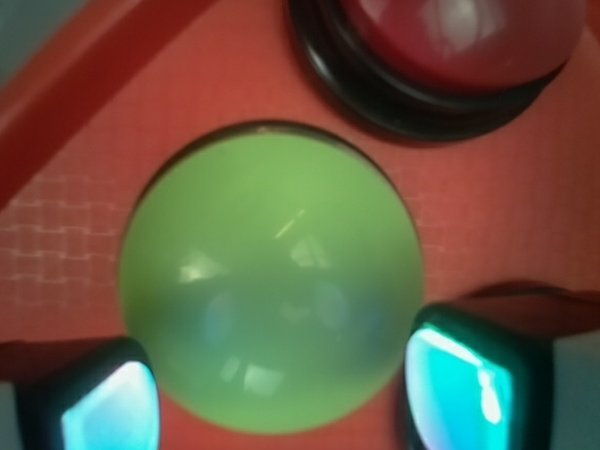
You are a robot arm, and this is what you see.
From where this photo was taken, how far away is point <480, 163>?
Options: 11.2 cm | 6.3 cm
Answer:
11.2 cm
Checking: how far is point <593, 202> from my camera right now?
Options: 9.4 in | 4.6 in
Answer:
4.6 in
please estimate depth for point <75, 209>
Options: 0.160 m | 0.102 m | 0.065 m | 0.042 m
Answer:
0.102 m
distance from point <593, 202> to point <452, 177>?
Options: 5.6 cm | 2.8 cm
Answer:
5.6 cm
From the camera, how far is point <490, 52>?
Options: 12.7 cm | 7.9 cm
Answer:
7.9 cm
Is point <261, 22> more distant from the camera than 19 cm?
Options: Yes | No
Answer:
No
